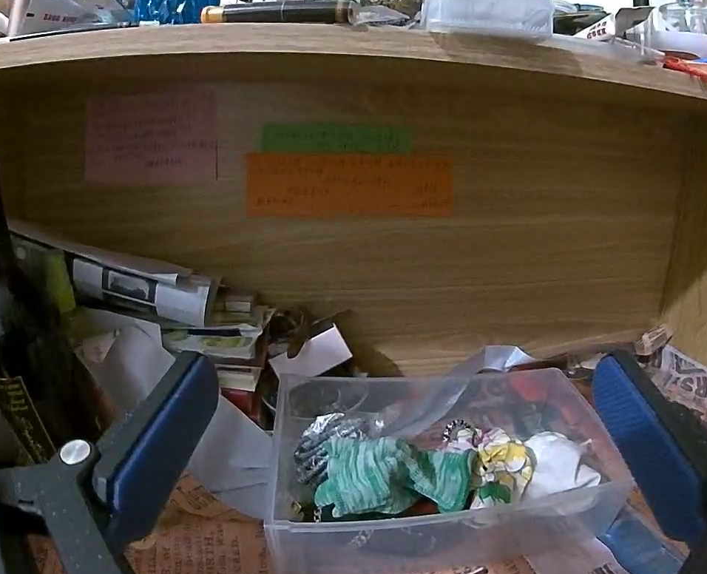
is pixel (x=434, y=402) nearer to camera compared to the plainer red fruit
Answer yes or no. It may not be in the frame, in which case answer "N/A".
N/A
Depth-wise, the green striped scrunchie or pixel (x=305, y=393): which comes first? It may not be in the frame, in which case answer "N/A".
It's the green striped scrunchie.
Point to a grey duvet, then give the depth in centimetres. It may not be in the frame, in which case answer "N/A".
N/A
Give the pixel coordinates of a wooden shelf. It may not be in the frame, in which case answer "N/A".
(x=333, y=53)
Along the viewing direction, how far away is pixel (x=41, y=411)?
Roughly 23.7 cm.
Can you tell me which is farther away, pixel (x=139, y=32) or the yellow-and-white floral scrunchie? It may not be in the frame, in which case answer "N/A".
The yellow-and-white floral scrunchie, by depth.
